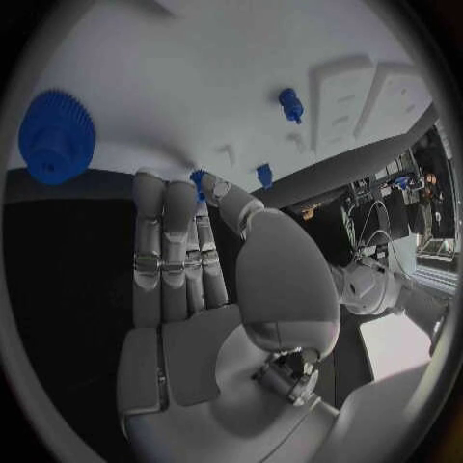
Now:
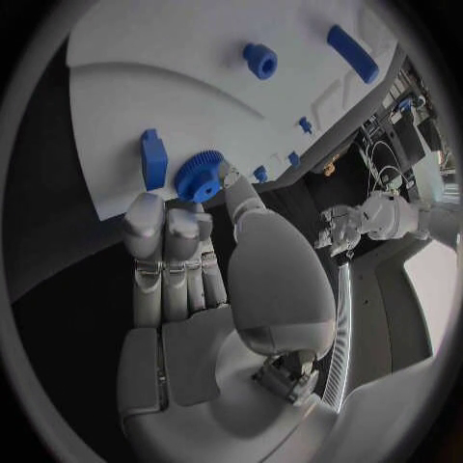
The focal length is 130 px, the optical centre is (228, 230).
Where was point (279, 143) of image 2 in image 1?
[235, 126]
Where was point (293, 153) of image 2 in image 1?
[266, 166]
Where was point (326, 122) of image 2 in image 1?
[326, 141]
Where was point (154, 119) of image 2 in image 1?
out of view
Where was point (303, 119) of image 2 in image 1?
[289, 92]
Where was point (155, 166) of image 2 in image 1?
moved
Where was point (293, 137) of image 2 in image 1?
[267, 131]
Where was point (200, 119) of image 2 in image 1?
out of view
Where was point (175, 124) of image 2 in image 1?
out of view
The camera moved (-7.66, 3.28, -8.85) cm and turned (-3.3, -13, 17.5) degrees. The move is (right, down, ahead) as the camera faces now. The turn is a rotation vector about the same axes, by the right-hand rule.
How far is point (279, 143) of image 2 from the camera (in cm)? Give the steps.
Same point in image 1: (235, 126)
Lens distortion: too large to triangulate
Depth by eye ~ 18.1 cm
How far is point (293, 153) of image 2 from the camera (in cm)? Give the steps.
Same point in image 1: (266, 166)
Lens distortion: too large to triangulate
Depth by eye ~ 23.9 cm
